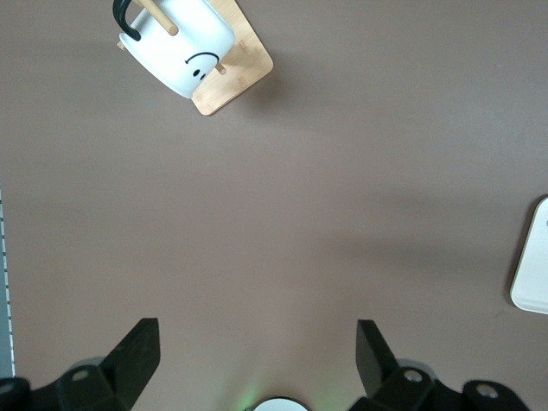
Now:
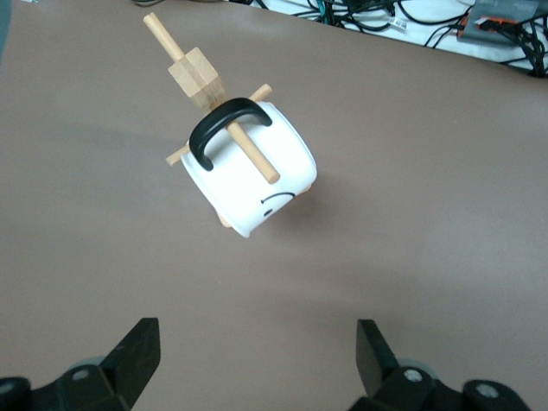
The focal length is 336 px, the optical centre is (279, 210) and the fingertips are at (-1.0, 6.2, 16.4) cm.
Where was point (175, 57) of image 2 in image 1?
out of view
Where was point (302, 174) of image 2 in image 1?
[216, 33]
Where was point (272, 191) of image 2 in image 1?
[193, 51]
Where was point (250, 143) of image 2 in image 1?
[154, 6]
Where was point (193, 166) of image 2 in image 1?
[126, 39]
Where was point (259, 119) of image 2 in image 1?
out of view
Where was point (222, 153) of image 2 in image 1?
[146, 24]
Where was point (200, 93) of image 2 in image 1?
out of view
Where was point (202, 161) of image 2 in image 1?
[129, 33]
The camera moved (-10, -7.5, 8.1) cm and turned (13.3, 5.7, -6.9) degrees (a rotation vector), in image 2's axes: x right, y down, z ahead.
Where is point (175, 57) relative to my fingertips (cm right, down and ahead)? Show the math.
Same point in image 1: out of view, so can't triangulate
Depth by eye ≈ 23.9 cm
Right of the camera ≈ -7.5 cm
Down from the camera ≈ -11.0 cm
From the fingertips = (right, down, depth) - fingertips = (-7.5, -11.0, 23.9) - (-1.0, 6.2, 16.4) = (-6.5, -17.2, 7.5) cm
Between the fingers? no
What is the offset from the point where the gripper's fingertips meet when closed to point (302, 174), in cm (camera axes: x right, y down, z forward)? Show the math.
Same point in image 1: (216, 33)
Lens distortion: small
With the camera's turn undone = (216, 33) rotated by (-13.3, -5.7, 6.9) degrees = (204, 113)
Shift in x = 204 - 302 = -98 px
Pixels from centre = 204 - 279 = -75 px
Depth = (focal length · move right - pixels from centre · move ahead) / shift = (336 · (-10) - (-75) · 8.1) / (-98) = (-3360 - (-607.5)) / (-98) = -2752.5 / (-98) = 28.1 cm
Right of the camera = (x - centre x) · depth / focal length = (302 - 279) · 28.1 / 336 = 1.9 cm
Down from the camera = (y - centre y) · depth / focal length = (174 - 210) · 28.1 / 336 = -3.0 cm
From the fingertips = (right, down, depth) - fingertips = (1.9, -3.0, 28.1) - (-1.0, 6.2, 16.4) = (2.9, -9.2, 11.7) cm
Between the fingers? no
